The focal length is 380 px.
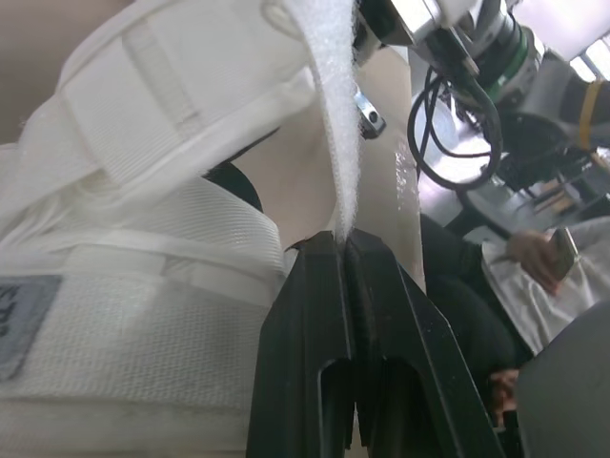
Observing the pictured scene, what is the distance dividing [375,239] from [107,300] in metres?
0.057

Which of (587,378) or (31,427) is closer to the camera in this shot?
(31,427)

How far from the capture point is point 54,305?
0.071 m

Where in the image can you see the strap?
(335, 123)

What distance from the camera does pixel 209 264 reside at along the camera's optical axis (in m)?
0.093

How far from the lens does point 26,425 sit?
0.208 ft

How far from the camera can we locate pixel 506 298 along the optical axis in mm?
869

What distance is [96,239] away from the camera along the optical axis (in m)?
0.085

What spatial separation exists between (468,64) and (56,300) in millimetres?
171

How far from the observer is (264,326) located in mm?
64

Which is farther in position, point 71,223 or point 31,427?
point 71,223

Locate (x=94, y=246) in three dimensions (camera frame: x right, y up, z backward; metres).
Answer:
(-0.048, -0.004, -0.084)

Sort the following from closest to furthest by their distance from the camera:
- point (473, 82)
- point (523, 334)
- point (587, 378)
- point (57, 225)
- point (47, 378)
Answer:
point (47, 378) → point (57, 225) → point (473, 82) → point (587, 378) → point (523, 334)

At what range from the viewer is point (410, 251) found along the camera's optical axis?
295 millimetres

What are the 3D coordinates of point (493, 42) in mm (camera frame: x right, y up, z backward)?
(126, 126, -252)

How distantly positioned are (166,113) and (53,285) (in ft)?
0.145

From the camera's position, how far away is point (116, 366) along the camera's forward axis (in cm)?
6.7
